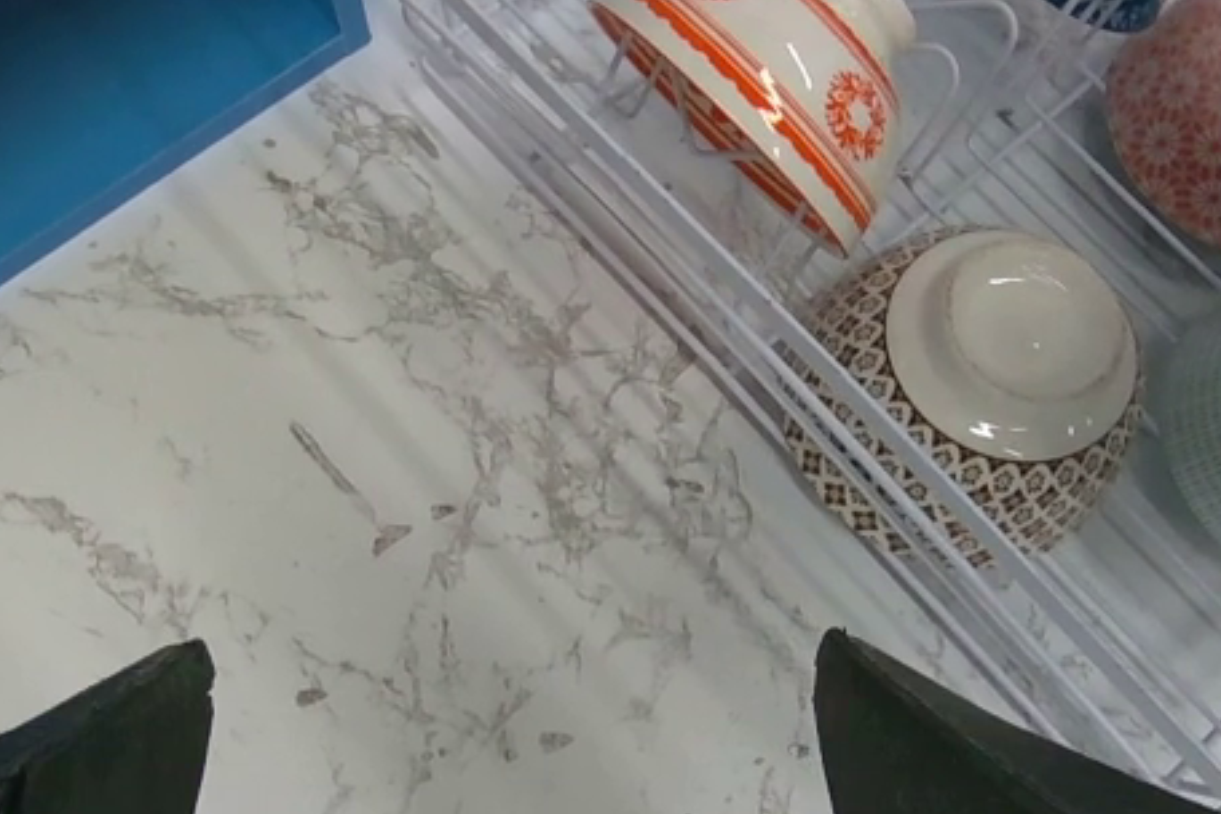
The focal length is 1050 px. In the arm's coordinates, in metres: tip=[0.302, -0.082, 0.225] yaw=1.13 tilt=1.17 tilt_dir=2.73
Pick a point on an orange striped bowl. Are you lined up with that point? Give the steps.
Orange striped bowl: pixel (761, 46)
Going straight down, the gripper lands at: (553, 765)
Gap right in the picture ≈ 0.061 m
Gap up in the picture ≈ 0.177 m
Picture right, in the arm's axes = (cos(yaw), sin(yaw)) = (cos(1.13), sin(1.13)) = (0.427, 0.904)
Picture up, in the arm's axes = (-sin(yaw), cos(yaw)) = (-0.904, 0.427)
Move = gap right × picture right + gap up × picture up = 0.061 × (0.427, 0.904) + 0.177 × (-0.904, 0.427) = (-0.134, 0.131) m
Target = tip + move = (0.302, -0.082) + (-0.134, 0.131) = (0.168, 0.049) m
Distance to move = √((-0.134)² + 0.131²) = 0.187 m
Lined up (within 0.02 m)? 0.187 ≥ 0.02, so no
